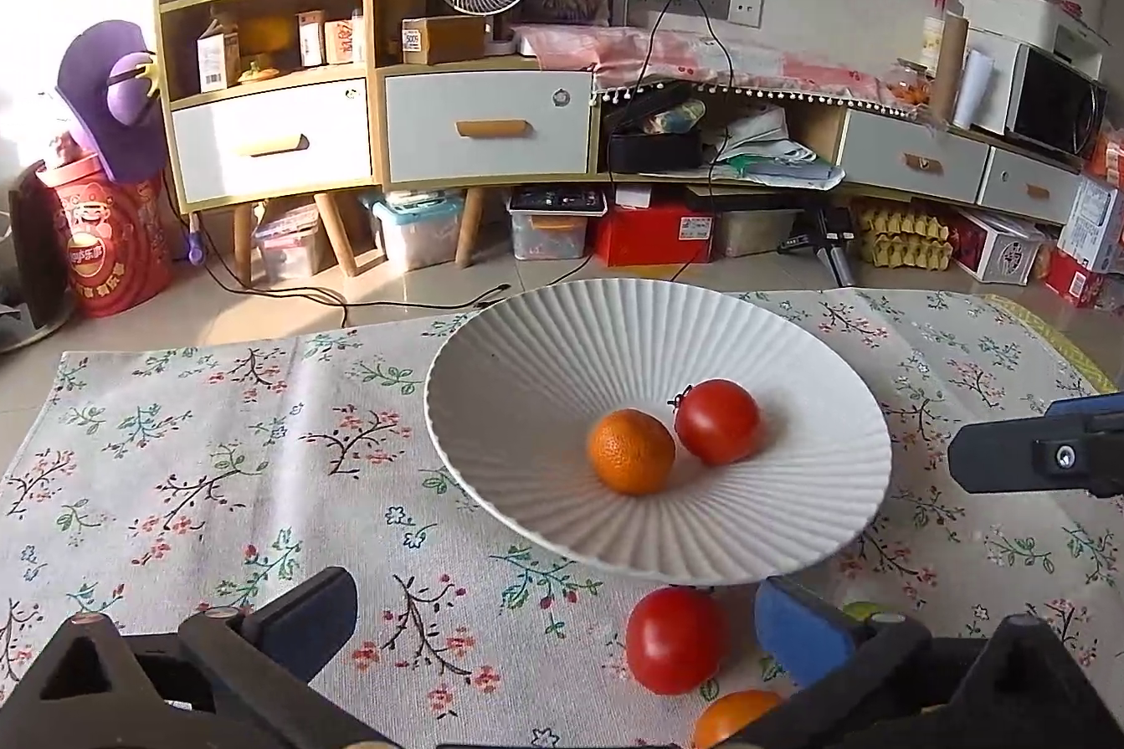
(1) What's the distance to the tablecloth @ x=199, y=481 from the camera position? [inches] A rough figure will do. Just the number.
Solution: 10
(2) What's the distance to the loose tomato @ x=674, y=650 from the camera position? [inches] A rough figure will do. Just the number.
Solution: 8
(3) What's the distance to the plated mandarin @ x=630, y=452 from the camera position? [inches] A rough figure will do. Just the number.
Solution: 10
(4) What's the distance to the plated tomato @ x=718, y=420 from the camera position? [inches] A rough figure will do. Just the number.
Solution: 11
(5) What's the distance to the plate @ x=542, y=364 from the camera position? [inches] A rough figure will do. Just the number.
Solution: 12
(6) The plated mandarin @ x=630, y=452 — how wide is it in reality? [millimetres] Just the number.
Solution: 38
